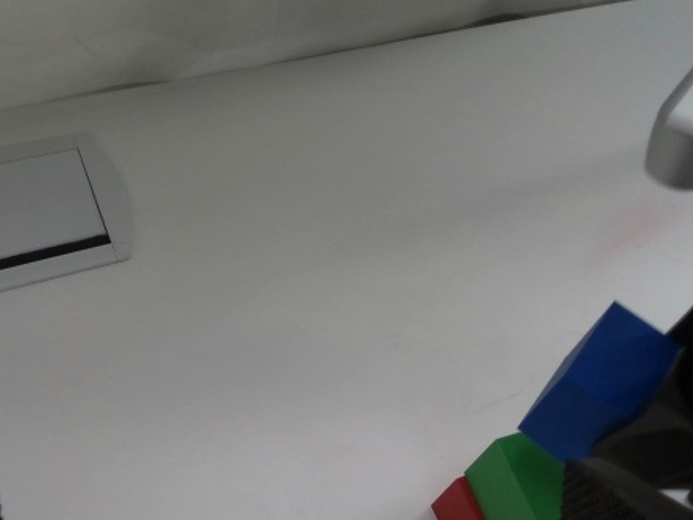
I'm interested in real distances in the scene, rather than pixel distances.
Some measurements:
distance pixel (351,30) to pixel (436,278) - 25.2 cm.
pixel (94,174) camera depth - 50.9 cm.
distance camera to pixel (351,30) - 61.6 cm.
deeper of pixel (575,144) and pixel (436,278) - Pixel (575,144).
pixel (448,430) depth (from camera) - 43.6 cm.
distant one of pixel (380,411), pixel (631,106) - Pixel (631,106).
